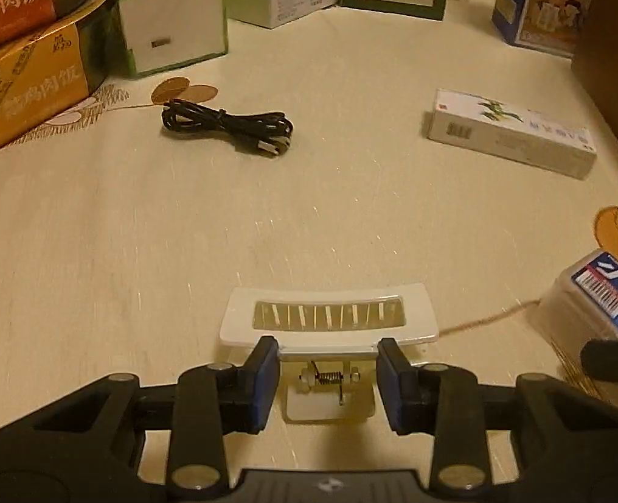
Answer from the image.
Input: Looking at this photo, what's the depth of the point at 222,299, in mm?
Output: Around 222 millimetres.
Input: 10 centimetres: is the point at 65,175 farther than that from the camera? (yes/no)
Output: Yes
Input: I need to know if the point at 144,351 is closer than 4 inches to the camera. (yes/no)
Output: No
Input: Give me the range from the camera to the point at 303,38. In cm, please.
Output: It's 42.5 centimetres away.
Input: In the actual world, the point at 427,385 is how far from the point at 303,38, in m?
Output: roughly 0.405 metres
